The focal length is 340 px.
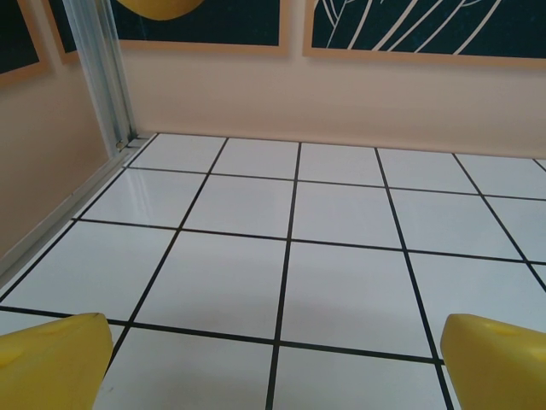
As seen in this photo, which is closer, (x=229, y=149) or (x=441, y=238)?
(x=441, y=238)

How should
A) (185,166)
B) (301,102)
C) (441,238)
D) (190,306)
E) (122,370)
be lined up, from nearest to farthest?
1. (122,370)
2. (190,306)
3. (441,238)
4. (185,166)
5. (301,102)

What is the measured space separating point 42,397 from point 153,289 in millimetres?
186

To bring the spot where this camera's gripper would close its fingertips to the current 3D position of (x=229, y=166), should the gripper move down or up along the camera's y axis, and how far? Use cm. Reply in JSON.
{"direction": "up", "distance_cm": 8.3}

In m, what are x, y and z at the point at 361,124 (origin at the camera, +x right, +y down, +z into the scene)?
(0.124, -0.114, 0.465)

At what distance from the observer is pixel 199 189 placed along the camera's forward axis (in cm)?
36.1

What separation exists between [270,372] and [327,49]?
1.238 feet

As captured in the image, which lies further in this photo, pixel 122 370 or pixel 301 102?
pixel 301 102

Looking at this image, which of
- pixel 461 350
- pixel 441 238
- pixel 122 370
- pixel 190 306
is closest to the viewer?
pixel 461 350

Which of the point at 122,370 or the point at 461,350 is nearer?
the point at 461,350

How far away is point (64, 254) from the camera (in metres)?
0.277

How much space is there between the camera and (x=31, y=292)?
0.804 feet

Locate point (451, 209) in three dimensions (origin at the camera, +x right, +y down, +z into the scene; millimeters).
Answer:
(181, 3, 337)

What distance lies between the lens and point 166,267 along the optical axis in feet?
0.877

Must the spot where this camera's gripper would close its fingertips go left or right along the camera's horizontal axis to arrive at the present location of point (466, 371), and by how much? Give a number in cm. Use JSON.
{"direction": "right", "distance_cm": 4.7}

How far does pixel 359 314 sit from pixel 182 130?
1.249 feet

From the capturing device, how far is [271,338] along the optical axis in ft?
0.715

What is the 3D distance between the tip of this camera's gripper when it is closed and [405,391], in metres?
0.143

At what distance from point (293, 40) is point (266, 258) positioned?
291 millimetres

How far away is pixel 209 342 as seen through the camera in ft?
0.706

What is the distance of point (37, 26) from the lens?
0.356 meters

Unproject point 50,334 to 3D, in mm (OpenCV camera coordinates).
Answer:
(-51, 29, 77)

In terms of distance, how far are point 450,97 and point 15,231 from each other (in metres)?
0.511

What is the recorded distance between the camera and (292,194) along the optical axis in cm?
35.5

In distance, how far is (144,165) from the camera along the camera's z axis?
402mm

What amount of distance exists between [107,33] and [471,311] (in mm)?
502

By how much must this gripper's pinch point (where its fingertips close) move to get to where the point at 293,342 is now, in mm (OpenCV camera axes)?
(13, 53, 122)
